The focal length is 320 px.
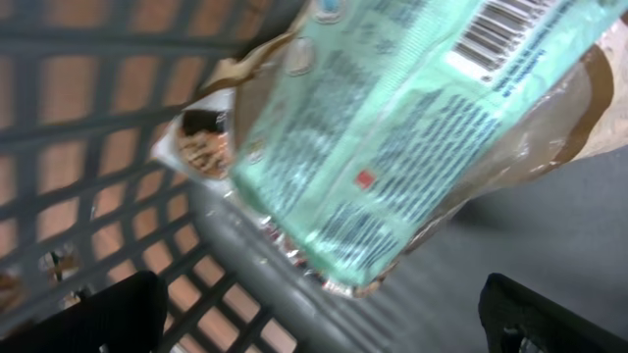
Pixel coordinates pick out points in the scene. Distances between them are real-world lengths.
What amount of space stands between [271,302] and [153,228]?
0.096 meters

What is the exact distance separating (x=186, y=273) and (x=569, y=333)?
20.7 cm

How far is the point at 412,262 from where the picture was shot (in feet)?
0.582

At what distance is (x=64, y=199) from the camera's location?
0.136 m

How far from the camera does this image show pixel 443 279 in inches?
6.84

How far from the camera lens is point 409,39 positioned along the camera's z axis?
0.093 metres

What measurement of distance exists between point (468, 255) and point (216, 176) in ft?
0.455

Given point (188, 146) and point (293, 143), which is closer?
point (293, 143)

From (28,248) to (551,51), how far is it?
0.680 ft

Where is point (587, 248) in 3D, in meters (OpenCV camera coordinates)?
(0.118, 0.031, 0.137)

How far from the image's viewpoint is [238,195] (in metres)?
0.144

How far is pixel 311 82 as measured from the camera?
0.108 meters

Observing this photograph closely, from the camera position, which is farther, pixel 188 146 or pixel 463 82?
pixel 188 146

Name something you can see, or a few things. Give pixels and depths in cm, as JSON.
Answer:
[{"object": "barcode", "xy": [505, 35], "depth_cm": 8.3}, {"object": "mint-green packet", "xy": [393, 127], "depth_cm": 10.1}, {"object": "basket", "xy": [98, 147], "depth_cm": 13.1}]

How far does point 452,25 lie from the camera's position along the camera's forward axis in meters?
0.088

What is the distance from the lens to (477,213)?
15.2 centimetres

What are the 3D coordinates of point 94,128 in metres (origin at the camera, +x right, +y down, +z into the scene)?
(-0.085, -0.019, 0.122)
